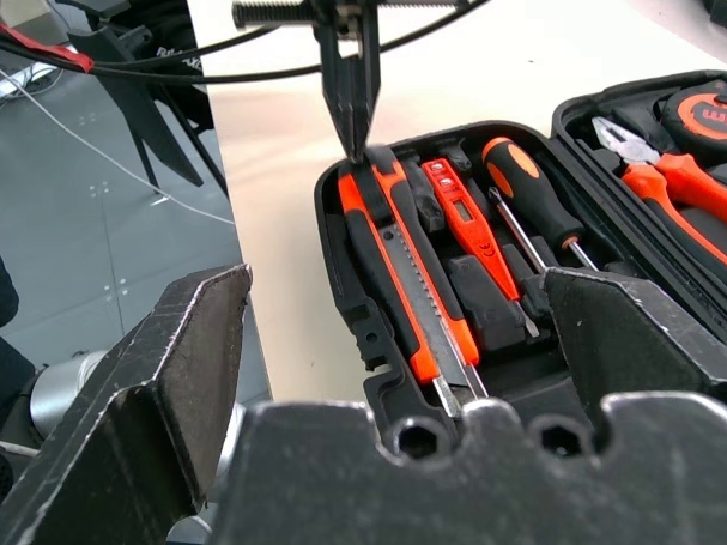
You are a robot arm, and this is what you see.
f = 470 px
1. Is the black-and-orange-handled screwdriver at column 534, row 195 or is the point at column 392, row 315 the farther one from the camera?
black-and-orange-handled screwdriver at column 534, row 195
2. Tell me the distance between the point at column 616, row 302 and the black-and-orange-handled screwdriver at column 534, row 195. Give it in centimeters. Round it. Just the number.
19
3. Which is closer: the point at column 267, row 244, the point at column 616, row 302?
point at column 616, row 302
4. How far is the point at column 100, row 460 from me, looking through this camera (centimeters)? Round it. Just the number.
6
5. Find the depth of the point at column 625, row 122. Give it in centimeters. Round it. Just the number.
28
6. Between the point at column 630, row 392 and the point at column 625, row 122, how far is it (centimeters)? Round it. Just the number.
27
